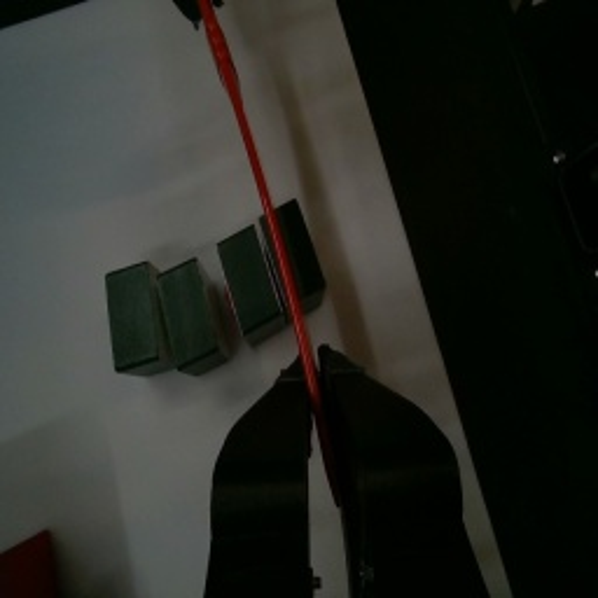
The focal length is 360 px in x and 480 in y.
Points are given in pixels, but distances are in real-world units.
Input: What's the spatial distance between the spot at pixel (433, 143) and the spot at pixel (517, 160)? Don't use digits.
Output: Five centimetres.
Input: distance camera the spot at pixel (115, 351)
Don't use digits.
Output: Eighteen centimetres.
Input: I want to know how far the spot at pixel (517, 160) is from the camera. Don't use digits.
Output: Twenty-three centimetres.
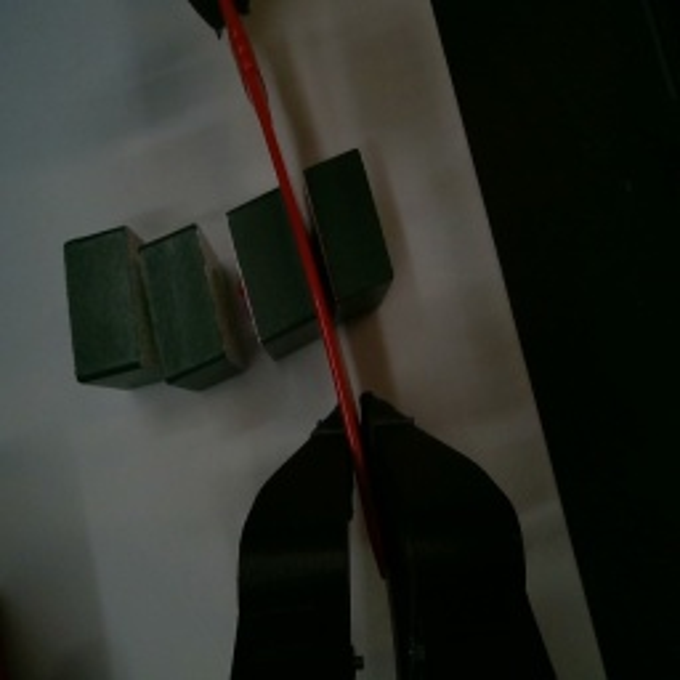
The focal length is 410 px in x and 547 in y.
Input: What's the spatial distance between the sushi roll at (189, 304) and the spot at pixel (213, 365)? Don't use digits.
Output: Two centimetres.
Input: distance camera the spot at pixel (537, 413)
Don't use digits.
Output: Eighteen centimetres.
Input: I want to know how far the spot at pixel (213, 365) is from the camera. Don't use digits.
Output: Fourteen centimetres.
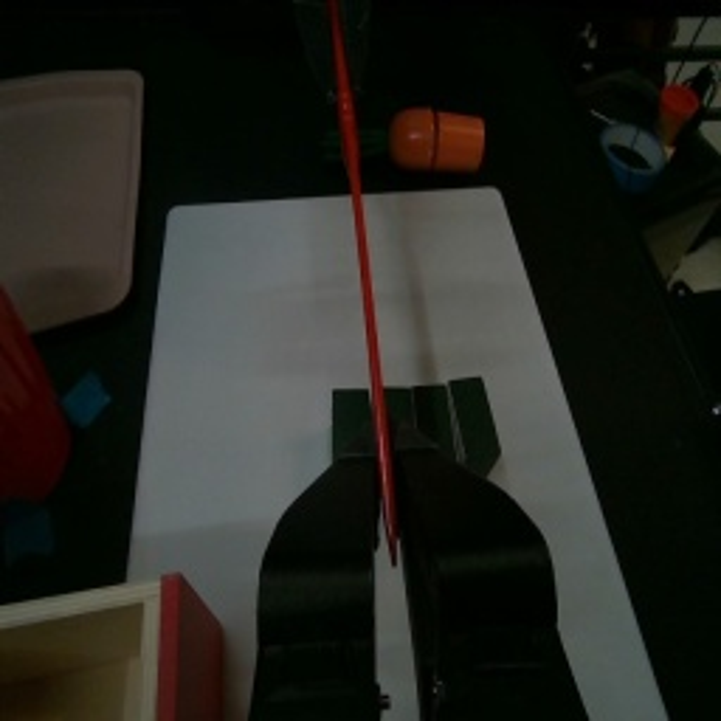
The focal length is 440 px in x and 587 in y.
Input: What's the spatial distance between the spot at pixel (646, 646) and the small orange toy at (437, 133)? Don't use digits.
Output: Twenty-nine centimetres.
Input: distance camera the small orange toy at (437, 133)
Don't use digits.
Output: Thirty-four centimetres.
Input: I want to know how far the spot at pixel (646, 646) is from the camera. Don't use digits.
Output: Twenty-four centimetres.
